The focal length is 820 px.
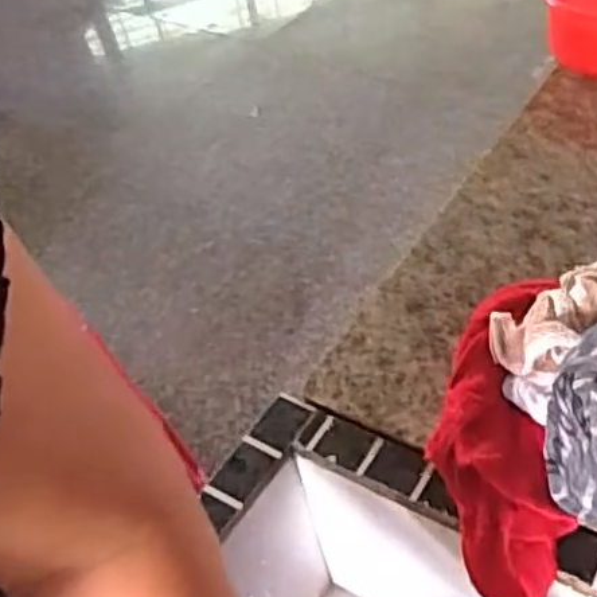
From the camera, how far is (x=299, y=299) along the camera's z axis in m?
1.695

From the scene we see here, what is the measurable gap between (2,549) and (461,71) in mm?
2232

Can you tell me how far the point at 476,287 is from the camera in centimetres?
63.5

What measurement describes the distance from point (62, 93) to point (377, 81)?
0.942 metres

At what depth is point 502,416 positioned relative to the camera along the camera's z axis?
0.524 meters

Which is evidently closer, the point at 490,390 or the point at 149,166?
the point at 490,390

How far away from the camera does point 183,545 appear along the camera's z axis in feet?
1.038

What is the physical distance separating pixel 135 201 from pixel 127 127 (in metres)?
0.520

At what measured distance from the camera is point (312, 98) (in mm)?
2269

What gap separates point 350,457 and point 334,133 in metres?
1.688

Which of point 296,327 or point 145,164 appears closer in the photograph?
point 296,327

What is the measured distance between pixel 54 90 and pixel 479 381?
2.249 metres

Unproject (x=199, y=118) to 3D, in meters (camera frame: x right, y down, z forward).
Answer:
(-0.275, -0.508, 2.341)

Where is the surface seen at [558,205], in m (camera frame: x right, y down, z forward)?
(0.227, -0.081, 0.690)

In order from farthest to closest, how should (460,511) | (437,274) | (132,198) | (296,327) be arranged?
(132,198) > (296,327) > (437,274) > (460,511)

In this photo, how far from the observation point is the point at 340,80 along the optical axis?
2324 mm

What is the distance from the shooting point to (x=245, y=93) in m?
2.313

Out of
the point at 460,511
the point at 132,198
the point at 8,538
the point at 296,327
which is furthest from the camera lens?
the point at 132,198

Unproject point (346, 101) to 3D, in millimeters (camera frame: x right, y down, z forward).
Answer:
(131, -540, 2217)

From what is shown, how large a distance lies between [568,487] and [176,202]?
1.613 meters

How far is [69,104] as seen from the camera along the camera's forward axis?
2.488 m

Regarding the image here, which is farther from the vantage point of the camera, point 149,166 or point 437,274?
point 149,166

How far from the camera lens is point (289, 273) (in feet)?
5.761
